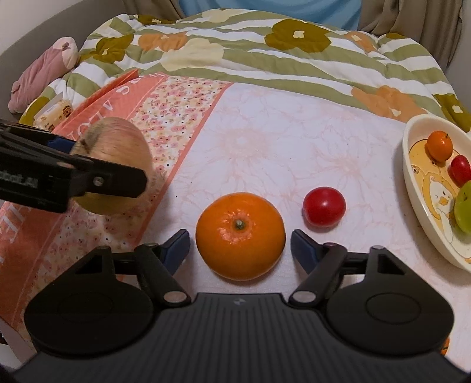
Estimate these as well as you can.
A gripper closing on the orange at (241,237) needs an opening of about 5.3 cm.
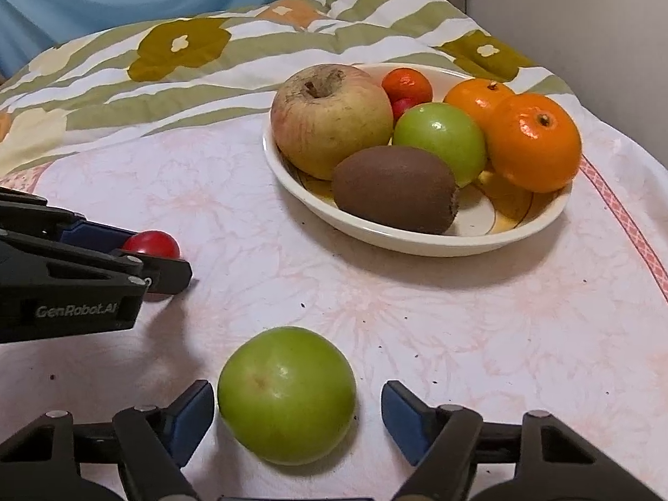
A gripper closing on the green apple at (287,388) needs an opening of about 5.1 cm.
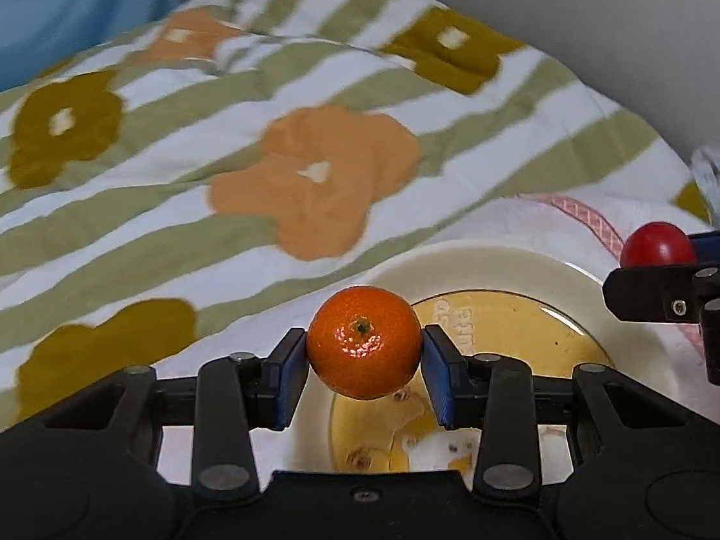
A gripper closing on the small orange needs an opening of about 3.5 cm.
